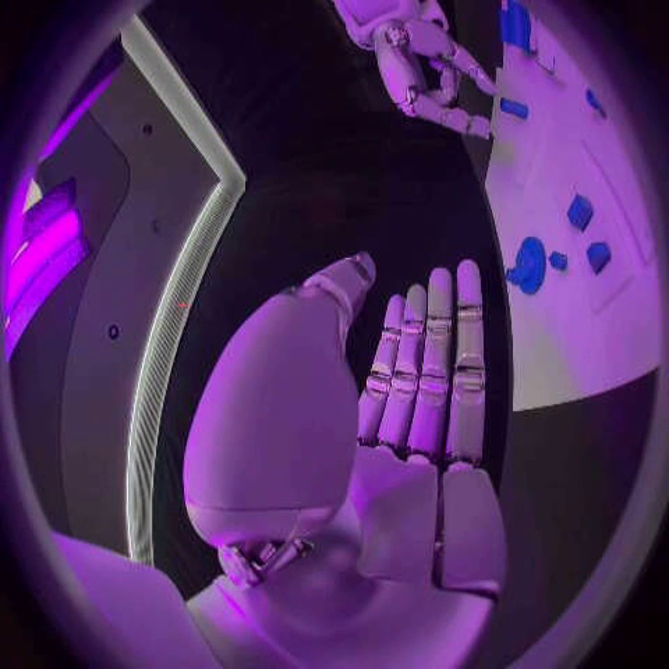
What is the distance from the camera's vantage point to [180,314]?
3.876ft

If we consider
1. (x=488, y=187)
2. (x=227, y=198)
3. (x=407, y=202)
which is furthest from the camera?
(x=227, y=198)

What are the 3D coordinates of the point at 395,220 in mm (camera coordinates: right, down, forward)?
(251, -391, 736)

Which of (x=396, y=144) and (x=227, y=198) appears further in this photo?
(x=227, y=198)

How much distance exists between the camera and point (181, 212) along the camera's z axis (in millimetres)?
1136

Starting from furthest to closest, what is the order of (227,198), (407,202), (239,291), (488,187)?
1. (227,198)
2. (239,291)
3. (407,202)
4. (488,187)

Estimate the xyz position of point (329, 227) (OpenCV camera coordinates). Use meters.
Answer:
(-0.034, -0.420, 0.874)

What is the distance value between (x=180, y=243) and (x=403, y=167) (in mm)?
1652

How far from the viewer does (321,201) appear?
0.96 metres

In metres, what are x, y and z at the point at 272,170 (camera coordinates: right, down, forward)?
(-0.549, -1.124, 1.339)

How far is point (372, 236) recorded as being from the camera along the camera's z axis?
766 mm

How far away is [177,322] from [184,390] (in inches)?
17.77

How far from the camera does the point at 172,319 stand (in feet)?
3.72

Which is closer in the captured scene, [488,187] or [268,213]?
[488,187]

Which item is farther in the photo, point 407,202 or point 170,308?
point 170,308

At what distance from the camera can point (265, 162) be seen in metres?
1.38

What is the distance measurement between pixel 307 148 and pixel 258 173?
59.7cm

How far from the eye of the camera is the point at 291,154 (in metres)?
1.24

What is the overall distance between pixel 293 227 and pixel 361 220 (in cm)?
40.3

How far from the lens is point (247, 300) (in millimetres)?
978

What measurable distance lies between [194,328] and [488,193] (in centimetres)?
162.7

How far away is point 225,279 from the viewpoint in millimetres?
1135

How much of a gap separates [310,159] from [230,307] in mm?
996
